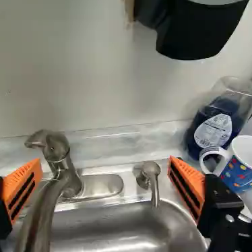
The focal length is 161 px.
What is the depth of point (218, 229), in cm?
9.7
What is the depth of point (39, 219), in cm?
17.8
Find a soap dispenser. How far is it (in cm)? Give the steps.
Pixel: (198, 29)
Endpoints: (135, 7), (245, 7)
Apparent span = 245 - 135 = 110 px
Actual span ≈ 13.0 cm
Distance from the camera = focal length · actual span / apparent span = 161 · 13.0 / 110 = 19.0 cm
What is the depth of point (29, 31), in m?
0.246
